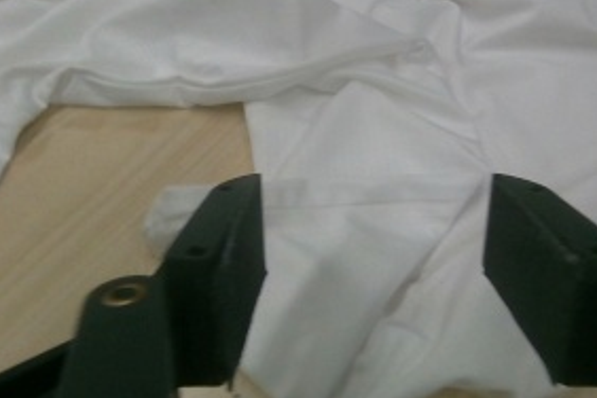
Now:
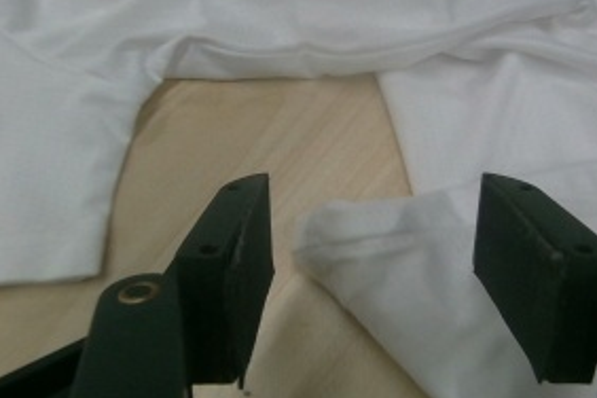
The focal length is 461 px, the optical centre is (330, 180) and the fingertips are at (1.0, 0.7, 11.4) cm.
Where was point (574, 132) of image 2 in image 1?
[402, 153]
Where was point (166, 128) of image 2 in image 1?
[46, 148]
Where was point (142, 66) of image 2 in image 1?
[28, 93]
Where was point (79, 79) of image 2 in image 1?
out of view
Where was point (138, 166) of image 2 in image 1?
[14, 180]
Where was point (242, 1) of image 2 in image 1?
[129, 37]
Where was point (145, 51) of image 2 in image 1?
[32, 80]
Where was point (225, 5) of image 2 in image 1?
[113, 40]
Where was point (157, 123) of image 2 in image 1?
[39, 144]
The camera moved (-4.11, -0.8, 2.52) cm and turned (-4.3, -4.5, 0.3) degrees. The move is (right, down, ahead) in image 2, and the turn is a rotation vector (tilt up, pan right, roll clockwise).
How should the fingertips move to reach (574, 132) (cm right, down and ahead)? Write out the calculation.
Same point in image 1: (402, 153)
Lens distortion: small
With the camera's turn undone = (402, 153) rotated by (4.3, 4.5, -0.3) degrees = (440, 117)
Parallax in x = 440 - 574 = -134 px
Pixels from centre = 440 - 330 = 110 px
Depth = (focal length * move right - pixels from centre * move ahead) / parallax = (461 * (-4.11) - 110 * 2.52) / (-134) = (-1894.71 - 277.2) / (-134) = -2171.91 / (-134) = 16.2 cm
Right of the camera = (x - centre x) * depth / focal length = (574 - 330) * 16.2 / 461 = 8.6 cm
Down from the camera = (y - centre y) * depth / focal length = (132 - 180) * 16.2 / 461 = -1.7 cm
Offset = (right, down, depth) - fingertips = (8.6, -1.7, 16.2) - (1.0, 0.7, 11.4) = (7.6, -2.4, 4.8) cm
Between the fingers? no
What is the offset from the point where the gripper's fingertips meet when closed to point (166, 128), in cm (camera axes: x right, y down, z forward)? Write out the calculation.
Same point in image 1: (46, 148)
Lens distortion: small
With the camera's turn undone = (46, 148) rotated by (4.3, 4.5, -0.3) degrees = (92, 116)
Parallax in x = 92 - 166 = -74 px
Pixels from centre = 92 - 330 = -238 px
Depth = (focal length * move right - pixels from centre * move ahead) / parallax = (461 * (-4.11) - (-238) * 2.52) / (-74) = (-1894.71 - (-599.76)) / (-74) = -1294.95 / (-74) = 17.5 cm
Right of the camera = (x - centre x) * depth / focal length = (166 - 330) * 17.5 / 461 = -6.2 cm
Down from the camera = (y - centre y) * depth / focal length = (128 - 180) * 17.5 / 461 = -2.0 cm
Offset = (right, down, depth) - fingertips = (-6.2, -2.0, 17.5) - (1.0, 0.7, 11.4) = (-7.2, -2.7, 6.1) cm
Between the fingers? no
